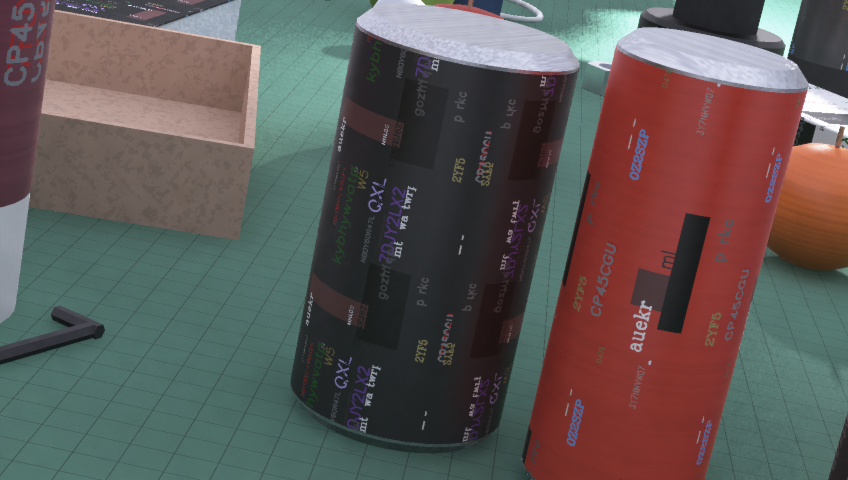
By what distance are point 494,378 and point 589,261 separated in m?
0.06

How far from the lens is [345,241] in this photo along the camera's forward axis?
0.48m

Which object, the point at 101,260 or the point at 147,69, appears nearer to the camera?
the point at 101,260

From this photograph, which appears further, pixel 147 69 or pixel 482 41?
pixel 147 69

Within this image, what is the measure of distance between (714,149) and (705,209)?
16mm

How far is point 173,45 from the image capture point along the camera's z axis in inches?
32.67

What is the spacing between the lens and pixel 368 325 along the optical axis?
1.573 feet

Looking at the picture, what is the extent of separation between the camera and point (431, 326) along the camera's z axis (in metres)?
0.48

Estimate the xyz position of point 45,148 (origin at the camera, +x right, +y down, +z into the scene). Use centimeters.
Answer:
(-14.4, -3.5, 63.6)

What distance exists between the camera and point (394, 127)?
46.5 cm

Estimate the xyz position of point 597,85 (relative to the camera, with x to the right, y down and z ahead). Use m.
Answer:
(0.113, -0.101, 1.092)

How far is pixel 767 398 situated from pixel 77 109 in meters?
0.36

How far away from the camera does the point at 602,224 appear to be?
0.46m

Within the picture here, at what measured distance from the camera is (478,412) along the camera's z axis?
49.4 cm

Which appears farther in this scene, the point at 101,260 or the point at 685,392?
the point at 101,260

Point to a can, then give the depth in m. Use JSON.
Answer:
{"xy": [663, 257], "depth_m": 0.446}

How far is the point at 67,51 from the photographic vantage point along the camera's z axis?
82.6 centimetres

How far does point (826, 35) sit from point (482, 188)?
0.72 meters
